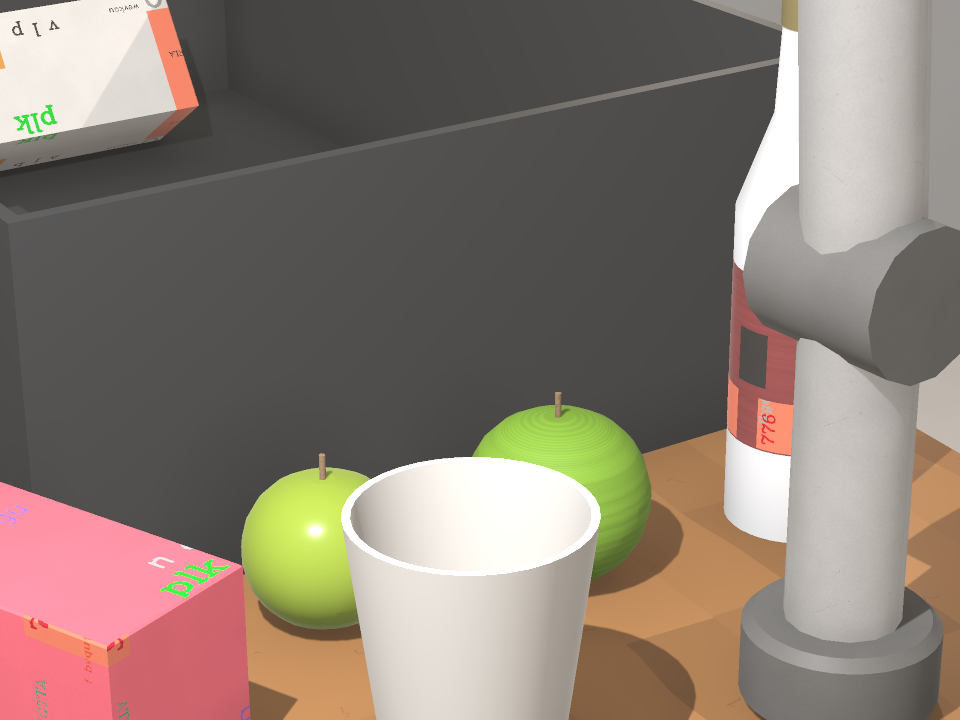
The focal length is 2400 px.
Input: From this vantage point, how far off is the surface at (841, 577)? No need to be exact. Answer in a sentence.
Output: As far as I can tell, the surface at (841, 577) is 33 inches from the camera.
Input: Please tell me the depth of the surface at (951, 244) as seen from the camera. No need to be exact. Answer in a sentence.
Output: In camera coordinates, the surface at (951, 244) has a depth of 31 inches.
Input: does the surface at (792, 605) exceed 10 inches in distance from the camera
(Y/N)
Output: Y.
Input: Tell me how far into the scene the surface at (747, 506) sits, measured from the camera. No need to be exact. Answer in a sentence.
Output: The surface at (747, 506) is at a depth of 40 inches.
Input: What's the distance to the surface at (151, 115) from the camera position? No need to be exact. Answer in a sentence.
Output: In this image, the depth of the surface at (151, 115) is roughly 56 inches.
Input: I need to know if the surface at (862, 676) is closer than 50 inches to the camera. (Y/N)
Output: Y.
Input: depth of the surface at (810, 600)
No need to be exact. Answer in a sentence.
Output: The camera is separated from the surface at (810, 600) by 34 inches.
